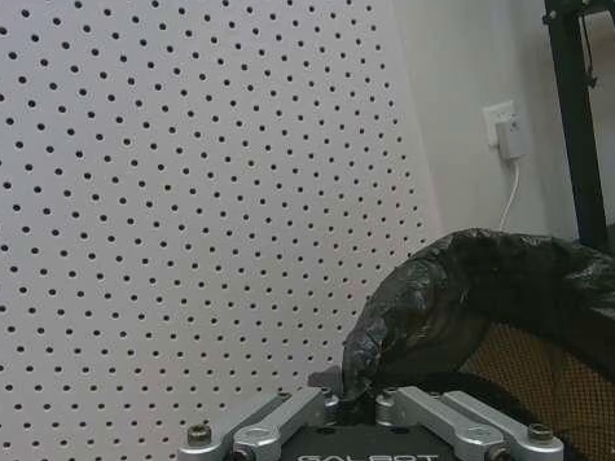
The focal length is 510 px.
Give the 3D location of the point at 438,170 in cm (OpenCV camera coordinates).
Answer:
(27.5, -12.5, 107.4)

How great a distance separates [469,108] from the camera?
42.84 inches

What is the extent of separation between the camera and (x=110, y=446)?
0.389 metres

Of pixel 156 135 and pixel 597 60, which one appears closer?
pixel 156 135

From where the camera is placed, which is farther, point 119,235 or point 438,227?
point 438,227

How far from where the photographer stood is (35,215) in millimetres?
363

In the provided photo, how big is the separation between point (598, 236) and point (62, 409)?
1.063m

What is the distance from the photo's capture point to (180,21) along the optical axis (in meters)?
0.386

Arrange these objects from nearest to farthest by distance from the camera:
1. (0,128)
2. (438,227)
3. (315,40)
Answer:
(0,128) → (315,40) → (438,227)

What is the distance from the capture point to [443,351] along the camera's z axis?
0.270 meters

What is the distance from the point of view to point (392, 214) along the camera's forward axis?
1.505ft

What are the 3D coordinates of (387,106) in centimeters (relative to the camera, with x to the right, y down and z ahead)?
(7.0, -10.7, 45.0)

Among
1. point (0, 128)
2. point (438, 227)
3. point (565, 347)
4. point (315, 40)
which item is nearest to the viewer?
point (565, 347)

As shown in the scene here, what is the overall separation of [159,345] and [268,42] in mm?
252

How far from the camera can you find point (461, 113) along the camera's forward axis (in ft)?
3.556

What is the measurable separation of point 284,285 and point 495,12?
0.930 m

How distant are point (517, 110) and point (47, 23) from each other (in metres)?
1.007

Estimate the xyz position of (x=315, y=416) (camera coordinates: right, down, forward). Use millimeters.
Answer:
(3, 65, 173)

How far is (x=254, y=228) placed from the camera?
1.365ft

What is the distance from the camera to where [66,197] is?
369 millimetres

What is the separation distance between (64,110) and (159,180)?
0.259 ft

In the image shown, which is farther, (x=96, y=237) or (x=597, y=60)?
(x=597, y=60)

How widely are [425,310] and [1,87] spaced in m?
0.312
